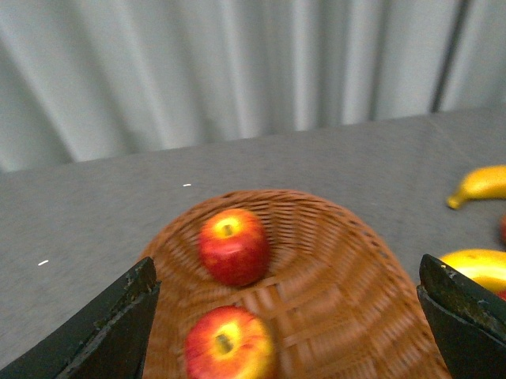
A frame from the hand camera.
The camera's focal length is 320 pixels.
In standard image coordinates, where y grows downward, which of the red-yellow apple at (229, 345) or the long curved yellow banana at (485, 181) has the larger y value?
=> the red-yellow apple
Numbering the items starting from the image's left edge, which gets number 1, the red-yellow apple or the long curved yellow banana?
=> the red-yellow apple
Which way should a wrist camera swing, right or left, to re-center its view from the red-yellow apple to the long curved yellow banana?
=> right
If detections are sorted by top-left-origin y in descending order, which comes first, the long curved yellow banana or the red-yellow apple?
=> the red-yellow apple
